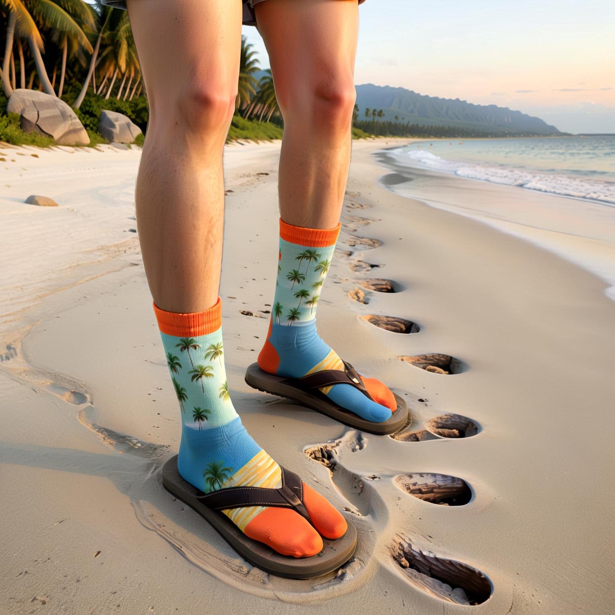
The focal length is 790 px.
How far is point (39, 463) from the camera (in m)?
1.04
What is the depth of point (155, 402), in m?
1.22
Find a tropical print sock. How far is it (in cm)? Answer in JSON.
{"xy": [229, 439], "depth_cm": 102.4}
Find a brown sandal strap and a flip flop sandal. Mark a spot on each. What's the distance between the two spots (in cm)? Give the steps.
Brown sandal strap: pixel (261, 496), depth ~ 99.5 cm
Flip flop sandal: pixel (260, 499), depth ~ 99.2 cm
Offset across the image ~ 0.3 cm
Depth offset = 99.5 - 99.2 = 0.3 cm
Straight-line distance = sqrt(offset across the image**2 + depth offset**2) = sqrt(0.3**2 + 0.3**2) = 0.4 cm
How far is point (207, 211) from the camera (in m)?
0.95
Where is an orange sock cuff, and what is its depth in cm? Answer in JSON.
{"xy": [190, 321], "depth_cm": 96.5}
